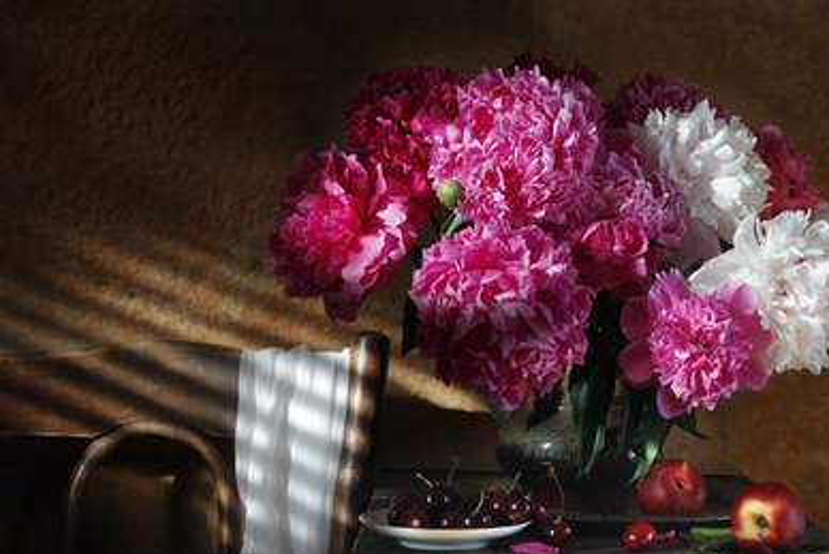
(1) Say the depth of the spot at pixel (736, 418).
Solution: about 2.02 m
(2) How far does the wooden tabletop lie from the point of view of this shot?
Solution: about 1.50 m
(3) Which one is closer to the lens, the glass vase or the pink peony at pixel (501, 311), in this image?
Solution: the pink peony
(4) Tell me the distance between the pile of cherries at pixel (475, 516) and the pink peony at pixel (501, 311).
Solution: about 0.21 m
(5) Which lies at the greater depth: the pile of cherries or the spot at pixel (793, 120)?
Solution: the spot at pixel (793, 120)
